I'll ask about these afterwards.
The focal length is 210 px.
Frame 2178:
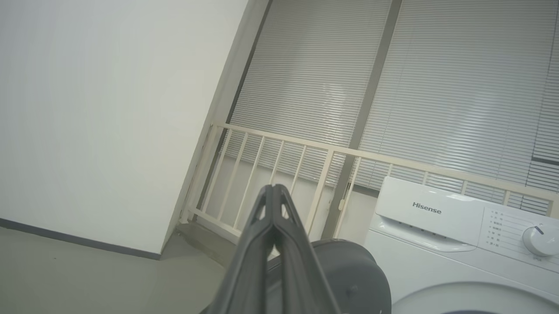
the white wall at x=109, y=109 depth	1.1 m
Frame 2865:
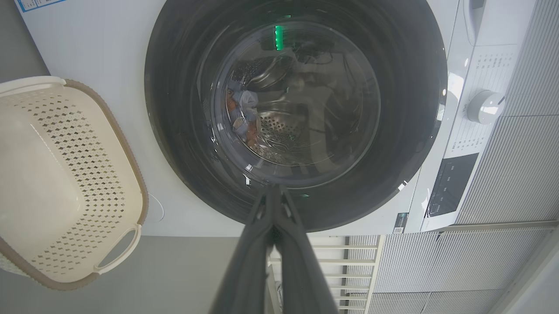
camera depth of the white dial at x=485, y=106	0.3 m
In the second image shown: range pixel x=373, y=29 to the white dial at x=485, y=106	0.2 m
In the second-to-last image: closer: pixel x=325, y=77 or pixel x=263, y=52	pixel x=325, y=77
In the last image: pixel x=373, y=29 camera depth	0.3 m
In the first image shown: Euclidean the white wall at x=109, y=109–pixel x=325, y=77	1.4 m
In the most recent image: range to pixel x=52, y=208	0.4 m
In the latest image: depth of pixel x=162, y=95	0.3 m
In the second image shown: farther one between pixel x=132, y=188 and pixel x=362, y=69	pixel x=132, y=188
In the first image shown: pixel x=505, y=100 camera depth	1.1 m
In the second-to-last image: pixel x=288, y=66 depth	1.8 m
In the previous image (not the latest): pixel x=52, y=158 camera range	1.1 m
